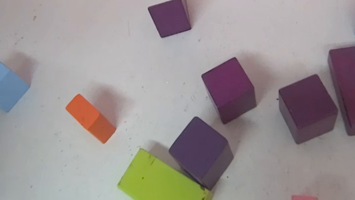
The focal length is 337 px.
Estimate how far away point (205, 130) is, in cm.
23.2
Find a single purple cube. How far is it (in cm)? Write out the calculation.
Position in the image: (227, 91)
Opposite edges: (218, 65), (242, 114)
Span in pixels = √((242 - 218)² + (114 - 65)²) = 55 px
True span ≈ 3.9 cm
Depth = focal length · true span / span in pixels = 337 · 3.9 / 55 = 23.9 cm
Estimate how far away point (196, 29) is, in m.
0.32
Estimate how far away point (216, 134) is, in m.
0.23
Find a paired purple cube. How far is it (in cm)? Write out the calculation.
Position in the image: (308, 108)
Opposite edges: (284, 119), (331, 98)
Span in pixels = √((331 - 284)² + (119 - 98)²) = 51 px
True span ≈ 3.4 cm
Depth = focal length · true span / span in pixels = 337 · 3.4 / 51 = 22.5 cm
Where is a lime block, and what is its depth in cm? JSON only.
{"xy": [165, 191], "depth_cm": 23.1}
